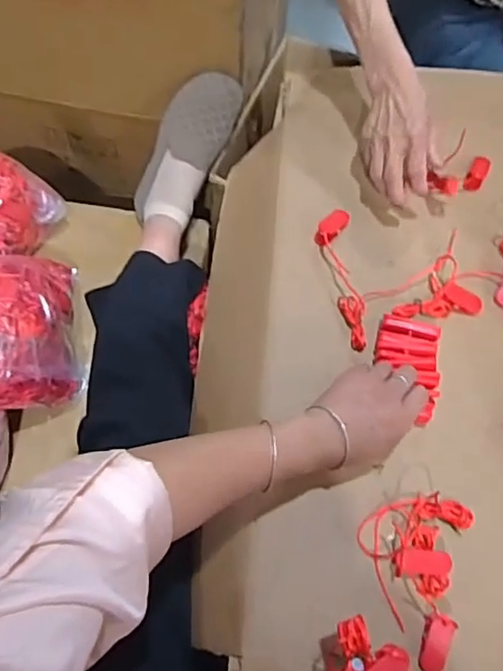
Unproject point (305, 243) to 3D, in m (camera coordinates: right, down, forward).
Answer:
(0.061, -0.102, 0.678)

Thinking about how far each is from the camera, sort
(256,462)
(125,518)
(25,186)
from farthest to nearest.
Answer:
(25,186), (256,462), (125,518)

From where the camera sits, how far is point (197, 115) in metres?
0.83

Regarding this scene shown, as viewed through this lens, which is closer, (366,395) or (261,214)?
(366,395)

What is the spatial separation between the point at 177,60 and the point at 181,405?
1.716 ft

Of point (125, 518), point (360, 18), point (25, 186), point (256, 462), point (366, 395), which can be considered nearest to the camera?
point (125, 518)

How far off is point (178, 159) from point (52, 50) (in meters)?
0.23

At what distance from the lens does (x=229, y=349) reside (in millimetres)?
686

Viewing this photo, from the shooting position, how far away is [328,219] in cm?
68.6

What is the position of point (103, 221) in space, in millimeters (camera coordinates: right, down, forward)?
(-219, -169, 893)

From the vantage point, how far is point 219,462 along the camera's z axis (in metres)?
0.47

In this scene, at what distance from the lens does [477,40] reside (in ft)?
2.83

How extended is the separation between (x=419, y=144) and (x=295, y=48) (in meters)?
0.43

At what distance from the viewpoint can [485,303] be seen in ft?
2.16

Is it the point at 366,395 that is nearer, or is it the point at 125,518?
the point at 125,518

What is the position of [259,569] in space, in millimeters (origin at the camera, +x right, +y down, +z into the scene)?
(7, 220, 560)

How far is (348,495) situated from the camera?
0.58 metres

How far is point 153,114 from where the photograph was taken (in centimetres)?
93.5

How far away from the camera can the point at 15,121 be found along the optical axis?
3.238 feet

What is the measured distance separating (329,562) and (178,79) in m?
0.71

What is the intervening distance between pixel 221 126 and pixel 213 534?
54.4 cm

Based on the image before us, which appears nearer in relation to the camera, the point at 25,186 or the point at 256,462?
the point at 256,462

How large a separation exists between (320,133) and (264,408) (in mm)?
337
